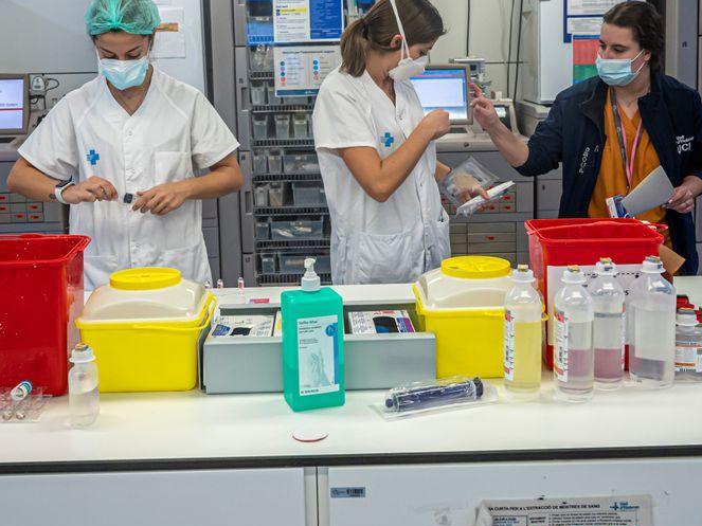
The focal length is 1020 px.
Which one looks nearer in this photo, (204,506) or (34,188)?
(204,506)

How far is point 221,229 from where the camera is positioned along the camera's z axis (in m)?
5.14

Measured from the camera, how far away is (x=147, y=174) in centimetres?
303

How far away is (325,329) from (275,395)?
215 millimetres

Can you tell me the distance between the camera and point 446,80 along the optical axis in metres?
5.30

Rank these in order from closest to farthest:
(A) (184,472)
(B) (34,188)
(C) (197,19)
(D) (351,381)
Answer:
(A) (184,472) < (D) (351,381) < (B) (34,188) < (C) (197,19)

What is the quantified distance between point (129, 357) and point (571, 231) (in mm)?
1020

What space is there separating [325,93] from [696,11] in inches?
108

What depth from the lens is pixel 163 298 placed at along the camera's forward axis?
2.12 meters

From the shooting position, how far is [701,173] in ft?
10.4

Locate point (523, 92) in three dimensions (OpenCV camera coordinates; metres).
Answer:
(0.94, -0.93, 5.60)

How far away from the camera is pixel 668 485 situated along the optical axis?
1835 mm

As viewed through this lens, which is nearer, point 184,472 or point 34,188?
point 184,472

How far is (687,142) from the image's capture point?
3.11 metres

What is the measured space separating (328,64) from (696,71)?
5.95ft

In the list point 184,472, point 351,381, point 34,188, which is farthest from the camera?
point 34,188

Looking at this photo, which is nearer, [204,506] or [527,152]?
[204,506]

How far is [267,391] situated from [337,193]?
118 cm

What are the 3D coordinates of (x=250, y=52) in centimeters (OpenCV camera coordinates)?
(-50, -105, 508)

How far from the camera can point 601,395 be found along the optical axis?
2.06 m

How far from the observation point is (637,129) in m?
3.10

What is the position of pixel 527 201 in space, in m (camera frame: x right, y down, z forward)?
(0.88, -0.31, 5.13)

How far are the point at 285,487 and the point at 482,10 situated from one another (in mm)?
4298
